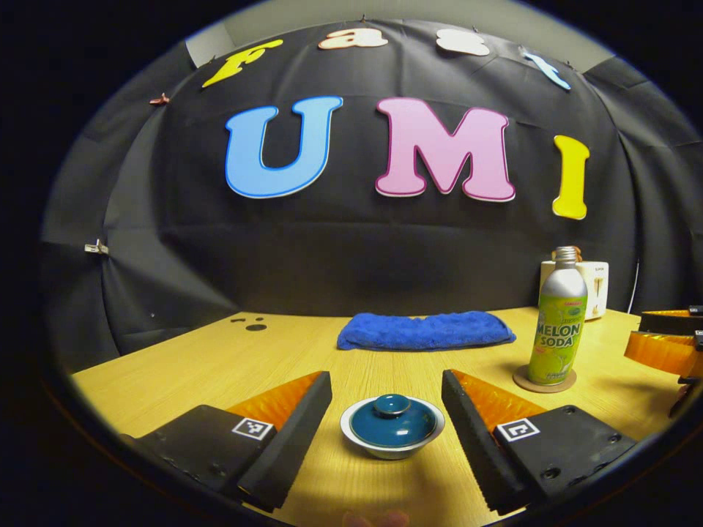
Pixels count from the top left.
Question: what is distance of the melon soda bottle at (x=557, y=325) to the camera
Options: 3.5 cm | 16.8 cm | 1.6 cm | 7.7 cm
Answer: 16.8 cm

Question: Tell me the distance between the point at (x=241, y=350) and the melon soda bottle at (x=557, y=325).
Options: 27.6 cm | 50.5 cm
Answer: 50.5 cm

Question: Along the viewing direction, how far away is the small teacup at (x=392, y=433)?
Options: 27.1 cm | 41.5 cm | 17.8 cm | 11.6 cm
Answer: 11.6 cm

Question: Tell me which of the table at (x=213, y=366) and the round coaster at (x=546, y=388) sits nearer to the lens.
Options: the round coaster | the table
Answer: the round coaster

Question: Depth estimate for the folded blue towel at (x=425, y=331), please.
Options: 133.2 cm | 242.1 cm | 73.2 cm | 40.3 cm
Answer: 40.3 cm

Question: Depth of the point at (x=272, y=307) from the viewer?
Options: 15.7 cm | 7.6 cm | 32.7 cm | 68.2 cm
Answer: 68.2 cm

